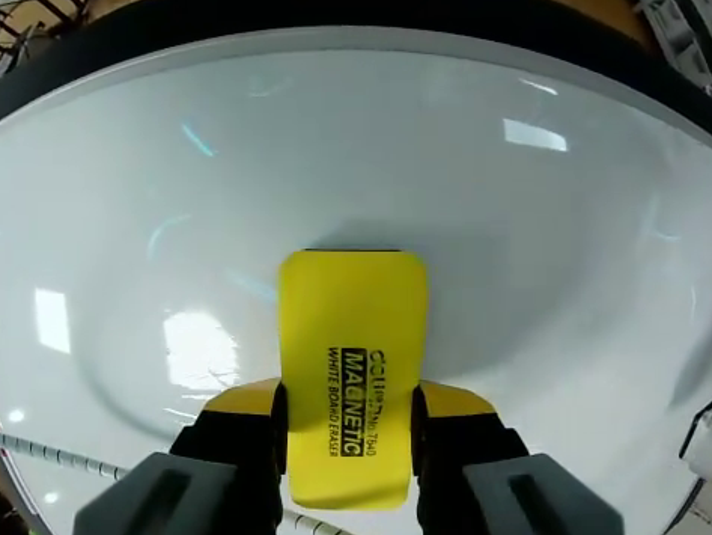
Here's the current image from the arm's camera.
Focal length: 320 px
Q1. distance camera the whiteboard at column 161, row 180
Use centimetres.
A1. Roughly 12.6cm.

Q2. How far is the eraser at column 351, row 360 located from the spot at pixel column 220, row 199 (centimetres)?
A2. About 8.7cm, straight-line.

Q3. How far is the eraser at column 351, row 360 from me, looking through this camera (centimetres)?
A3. Maybe 9.7cm.

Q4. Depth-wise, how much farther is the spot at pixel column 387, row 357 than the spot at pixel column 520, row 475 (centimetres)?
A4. The spot at pixel column 387, row 357 sits 4.7cm further back.

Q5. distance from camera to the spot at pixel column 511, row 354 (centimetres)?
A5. Roughly 13.2cm.

